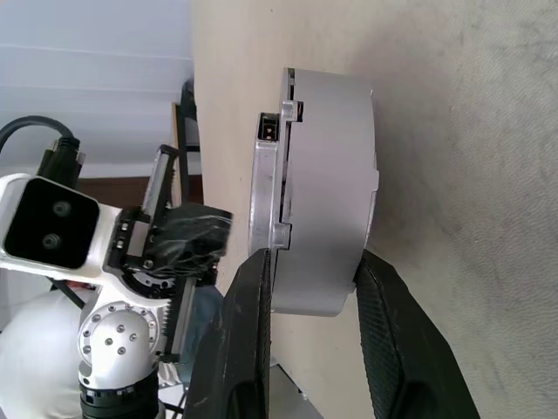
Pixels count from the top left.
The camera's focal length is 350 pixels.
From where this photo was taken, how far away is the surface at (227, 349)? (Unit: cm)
6.2
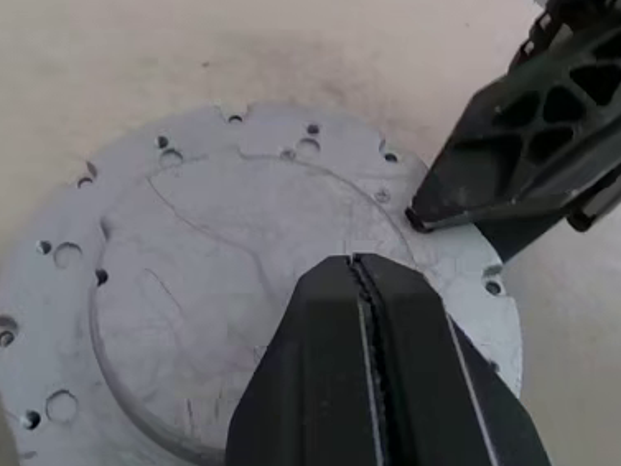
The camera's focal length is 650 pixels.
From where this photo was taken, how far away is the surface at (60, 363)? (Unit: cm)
10.3
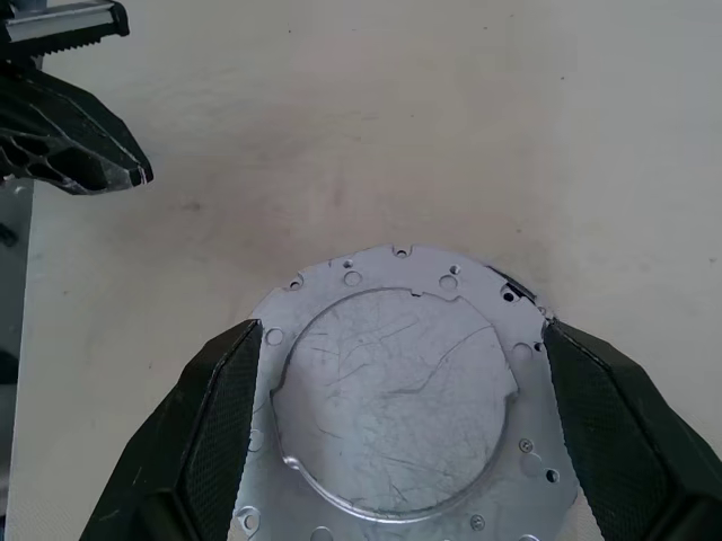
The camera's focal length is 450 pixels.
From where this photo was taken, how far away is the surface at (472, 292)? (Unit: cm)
10.9
